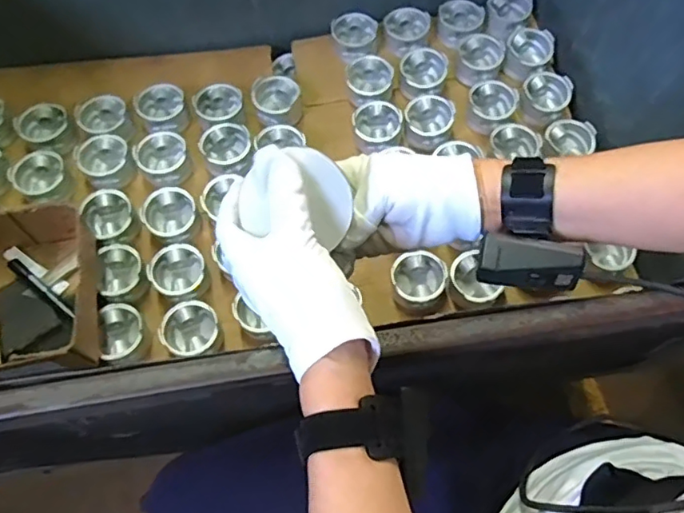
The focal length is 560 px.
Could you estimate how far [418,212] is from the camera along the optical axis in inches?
16.05

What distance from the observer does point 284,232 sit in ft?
1.20

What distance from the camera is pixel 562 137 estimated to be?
0.88 meters

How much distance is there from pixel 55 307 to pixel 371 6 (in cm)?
73.8

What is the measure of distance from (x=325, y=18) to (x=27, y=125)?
0.53 m

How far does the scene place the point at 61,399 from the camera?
14.82 inches

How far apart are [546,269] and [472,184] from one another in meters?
0.08

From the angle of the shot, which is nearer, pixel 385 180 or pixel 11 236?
pixel 385 180

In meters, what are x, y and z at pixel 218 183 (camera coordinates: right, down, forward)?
(-0.187, -0.111, 0.853)

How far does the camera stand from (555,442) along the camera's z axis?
43.4cm

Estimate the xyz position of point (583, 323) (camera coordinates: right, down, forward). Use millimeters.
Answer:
(173, 48, 395)

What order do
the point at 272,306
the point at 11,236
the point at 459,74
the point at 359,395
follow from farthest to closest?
the point at 459,74 > the point at 11,236 > the point at 272,306 > the point at 359,395

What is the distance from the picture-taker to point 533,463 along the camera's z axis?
42.6cm

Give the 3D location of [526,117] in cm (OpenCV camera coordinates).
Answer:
(30.6, -23.0, 91.7)

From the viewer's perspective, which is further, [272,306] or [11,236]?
[11,236]

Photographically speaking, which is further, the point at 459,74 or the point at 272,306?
the point at 459,74

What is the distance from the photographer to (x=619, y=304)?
1.314 ft

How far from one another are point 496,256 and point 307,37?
0.78 metres

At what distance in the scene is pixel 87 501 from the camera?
966 mm

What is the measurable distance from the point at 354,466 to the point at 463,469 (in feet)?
0.68

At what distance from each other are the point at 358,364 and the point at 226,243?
0.13 meters

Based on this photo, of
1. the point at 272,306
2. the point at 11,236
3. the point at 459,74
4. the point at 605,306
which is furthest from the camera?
the point at 459,74

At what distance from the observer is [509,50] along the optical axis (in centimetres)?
92.4
